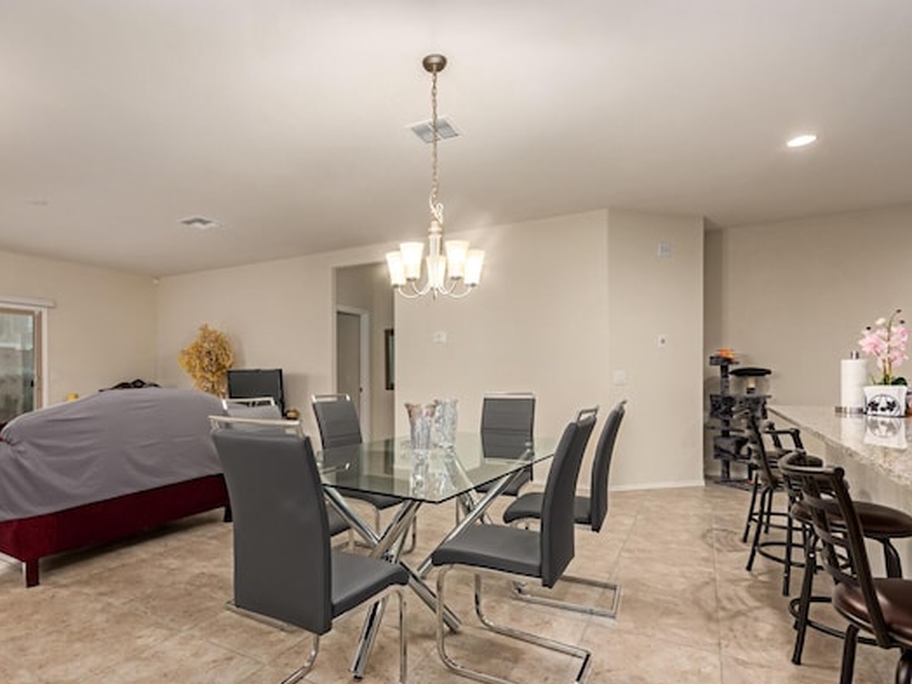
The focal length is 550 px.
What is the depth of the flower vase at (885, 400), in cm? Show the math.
Endpoints: (863, 400), (907, 400)
Real size ~ 22.1 cm
Size in the image = 907 - 863 = 44 px
Distance from the camera = focal length * real size / size in the image = 550 * 22.1 / 44 = 276.2 cm
